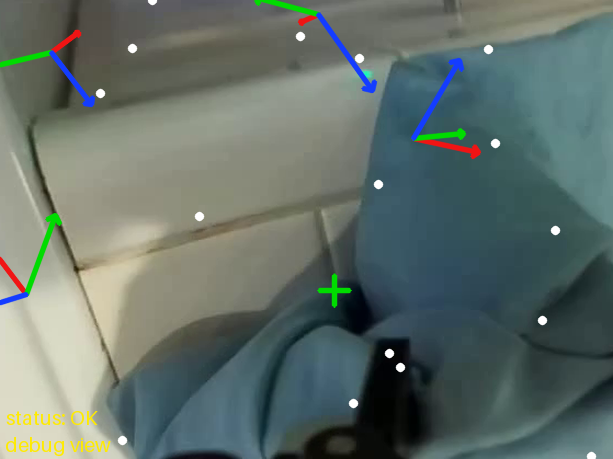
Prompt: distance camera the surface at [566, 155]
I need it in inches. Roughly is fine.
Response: 11

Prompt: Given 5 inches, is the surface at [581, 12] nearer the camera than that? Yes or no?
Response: No

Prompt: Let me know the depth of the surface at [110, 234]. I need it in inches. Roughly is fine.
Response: 11

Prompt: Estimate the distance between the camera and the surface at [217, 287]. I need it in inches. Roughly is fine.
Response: 12

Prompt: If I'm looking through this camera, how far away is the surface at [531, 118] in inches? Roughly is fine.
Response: 11

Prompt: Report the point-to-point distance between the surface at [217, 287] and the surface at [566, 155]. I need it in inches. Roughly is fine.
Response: 5

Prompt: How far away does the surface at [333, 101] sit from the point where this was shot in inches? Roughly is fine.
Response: 11

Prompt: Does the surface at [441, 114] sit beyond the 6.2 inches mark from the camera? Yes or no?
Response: Yes

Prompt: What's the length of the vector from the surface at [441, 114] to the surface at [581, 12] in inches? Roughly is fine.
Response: 3

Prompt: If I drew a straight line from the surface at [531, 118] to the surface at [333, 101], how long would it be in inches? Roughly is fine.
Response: 3

